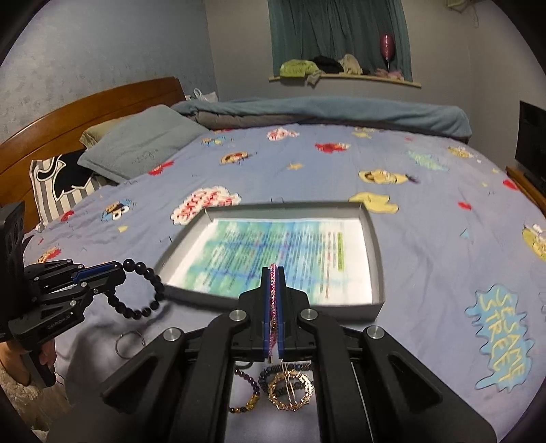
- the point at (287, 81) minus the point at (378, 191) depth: 57 inches.
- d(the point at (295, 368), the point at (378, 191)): 15 inches.
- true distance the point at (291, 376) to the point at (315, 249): 7 inches.
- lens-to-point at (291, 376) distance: 6 inches.
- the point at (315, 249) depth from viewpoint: 12 inches.
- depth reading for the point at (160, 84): 49 inches.
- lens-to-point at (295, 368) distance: 6 inches.
